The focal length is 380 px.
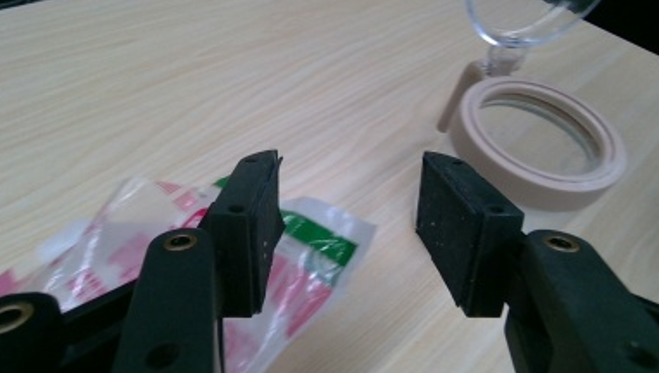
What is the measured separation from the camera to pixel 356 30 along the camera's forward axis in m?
0.392

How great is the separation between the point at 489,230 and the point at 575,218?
237 millimetres

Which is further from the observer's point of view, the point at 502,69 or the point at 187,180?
the point at 187,180

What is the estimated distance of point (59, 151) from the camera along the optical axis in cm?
25.9

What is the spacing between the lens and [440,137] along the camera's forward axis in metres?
0.305

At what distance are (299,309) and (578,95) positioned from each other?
0.352 metres

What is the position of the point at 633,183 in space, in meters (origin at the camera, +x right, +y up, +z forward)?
(0.240, 0.002, 0.295)

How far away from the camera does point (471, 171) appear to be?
0.098 meters

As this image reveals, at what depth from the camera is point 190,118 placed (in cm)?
29.1

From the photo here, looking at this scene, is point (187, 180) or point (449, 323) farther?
point (187, 180)

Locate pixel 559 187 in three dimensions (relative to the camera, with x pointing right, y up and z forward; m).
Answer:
(0.098, 0.000, 0.160)

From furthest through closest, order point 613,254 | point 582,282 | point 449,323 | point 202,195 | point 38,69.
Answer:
point 38,69, point 613,254, point 449,323, point 202,195, point 582,282

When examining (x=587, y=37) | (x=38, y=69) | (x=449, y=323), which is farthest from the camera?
(x=587, y=37)

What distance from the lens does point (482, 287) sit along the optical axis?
3.27 inches

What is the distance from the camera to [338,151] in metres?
0.285

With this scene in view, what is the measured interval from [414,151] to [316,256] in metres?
0.157

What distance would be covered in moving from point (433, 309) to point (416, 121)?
159mm

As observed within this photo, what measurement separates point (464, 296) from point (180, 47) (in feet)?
1.136

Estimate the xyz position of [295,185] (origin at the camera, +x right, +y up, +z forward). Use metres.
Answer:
(-0.024, 0.001, 0.261)

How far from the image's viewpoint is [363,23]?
15.82 inches

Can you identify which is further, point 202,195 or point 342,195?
point 342,195

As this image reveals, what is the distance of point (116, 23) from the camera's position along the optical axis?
360mm

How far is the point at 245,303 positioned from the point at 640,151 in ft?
1.227
